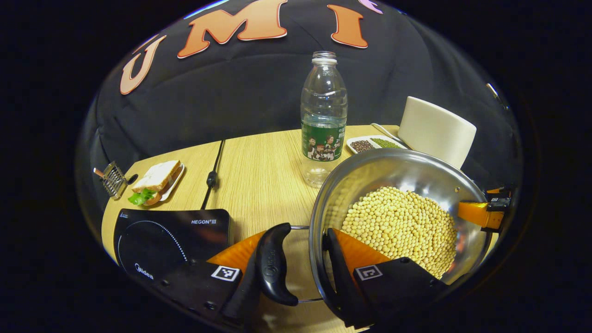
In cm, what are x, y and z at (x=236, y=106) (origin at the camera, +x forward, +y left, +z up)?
(39.7, 18.4, 21.3)

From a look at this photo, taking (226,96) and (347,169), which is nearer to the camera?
(347,169)

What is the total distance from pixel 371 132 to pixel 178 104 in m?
0.650

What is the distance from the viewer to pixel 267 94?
1.274 feet

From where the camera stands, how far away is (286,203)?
0.732 feet

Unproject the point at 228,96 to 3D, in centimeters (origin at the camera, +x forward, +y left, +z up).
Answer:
(36.8, 20.4, 24.2)

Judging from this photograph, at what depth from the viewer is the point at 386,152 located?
0.184 meters

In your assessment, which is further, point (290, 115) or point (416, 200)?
point (290, 115)

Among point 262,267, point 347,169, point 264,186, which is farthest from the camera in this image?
point 264,186

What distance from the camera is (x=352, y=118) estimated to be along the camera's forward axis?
49.2cm

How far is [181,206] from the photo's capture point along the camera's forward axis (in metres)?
0.207

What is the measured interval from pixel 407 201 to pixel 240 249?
241 mm

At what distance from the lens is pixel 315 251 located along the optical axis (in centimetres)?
9.1

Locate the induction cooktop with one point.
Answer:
(171, 240)

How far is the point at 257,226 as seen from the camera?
0.188 meters

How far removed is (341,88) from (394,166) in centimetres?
15.2

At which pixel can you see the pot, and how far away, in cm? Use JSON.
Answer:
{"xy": [402, 203], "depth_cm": 17.9}

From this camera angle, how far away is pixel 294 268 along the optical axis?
0.452 feet

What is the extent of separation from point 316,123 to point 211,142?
39.1 centimetres
